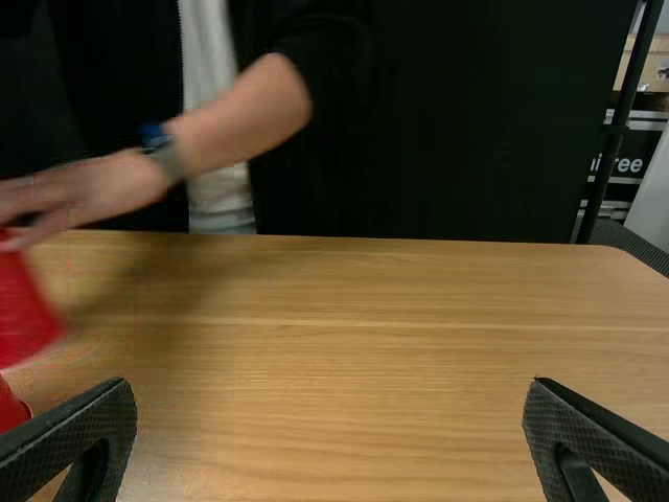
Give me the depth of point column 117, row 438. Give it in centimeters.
8.8 centimeters
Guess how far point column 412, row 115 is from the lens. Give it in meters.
0.649 meters
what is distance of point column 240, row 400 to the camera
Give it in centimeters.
32.9 centimeters
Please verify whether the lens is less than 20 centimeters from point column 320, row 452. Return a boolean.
False
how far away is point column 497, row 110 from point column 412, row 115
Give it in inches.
5.3 inches
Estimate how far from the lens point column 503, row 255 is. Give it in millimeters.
592 millimeters
